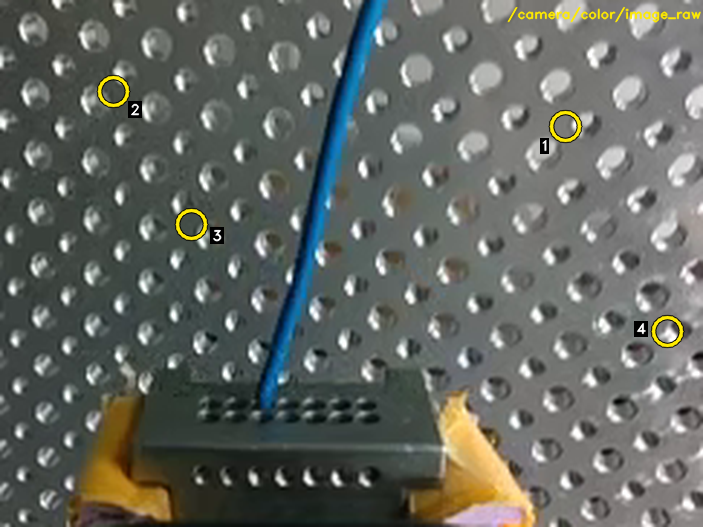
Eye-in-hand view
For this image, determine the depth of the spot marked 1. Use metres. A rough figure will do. 0.26m
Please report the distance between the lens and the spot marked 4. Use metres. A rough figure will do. 0.28m
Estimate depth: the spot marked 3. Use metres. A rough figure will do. 0.29m
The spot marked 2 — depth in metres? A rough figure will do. 0.27m
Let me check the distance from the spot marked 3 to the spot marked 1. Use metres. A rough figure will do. 0.12m
